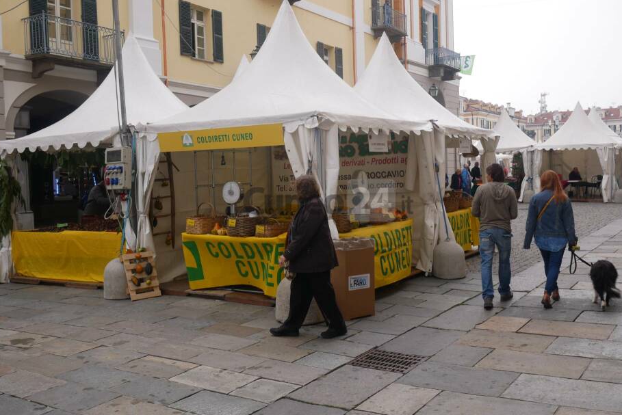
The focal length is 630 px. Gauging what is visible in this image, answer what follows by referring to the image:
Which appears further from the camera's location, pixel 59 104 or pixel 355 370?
pixel 59 104

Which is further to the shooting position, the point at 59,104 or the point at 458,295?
the point at 59,104

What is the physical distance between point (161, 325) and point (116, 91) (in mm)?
3689

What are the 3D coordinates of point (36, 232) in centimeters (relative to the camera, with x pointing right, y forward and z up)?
(-436, 999, -40)

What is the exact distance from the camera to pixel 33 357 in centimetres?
584

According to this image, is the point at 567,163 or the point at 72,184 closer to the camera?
the point at 72,184

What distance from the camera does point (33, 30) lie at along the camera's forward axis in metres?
15.2

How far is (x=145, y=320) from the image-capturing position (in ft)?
23.6

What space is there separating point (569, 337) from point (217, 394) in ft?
11.1

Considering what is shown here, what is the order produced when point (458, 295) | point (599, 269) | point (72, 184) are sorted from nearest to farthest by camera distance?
point (599, 269)
point (458, 295)
point (72, 184)

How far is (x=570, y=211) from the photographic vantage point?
696 centimetres

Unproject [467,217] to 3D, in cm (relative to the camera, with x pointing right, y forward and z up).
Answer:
(281, 1119, -18)

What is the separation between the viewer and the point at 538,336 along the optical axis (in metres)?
6.06

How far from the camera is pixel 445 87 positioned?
1324 inches

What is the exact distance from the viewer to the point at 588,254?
11.0 metres

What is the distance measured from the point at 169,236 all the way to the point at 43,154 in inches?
115

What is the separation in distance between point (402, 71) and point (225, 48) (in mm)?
10615

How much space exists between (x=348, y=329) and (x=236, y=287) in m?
2.52

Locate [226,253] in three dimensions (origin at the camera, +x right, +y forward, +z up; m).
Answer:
(-1.11, 8.28, -0.60)

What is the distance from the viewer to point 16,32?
1509cm

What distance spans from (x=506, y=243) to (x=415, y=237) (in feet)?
9.13

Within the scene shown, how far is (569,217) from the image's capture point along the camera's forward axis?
6910 millimetres

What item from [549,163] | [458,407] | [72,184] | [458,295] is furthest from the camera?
[549,163]
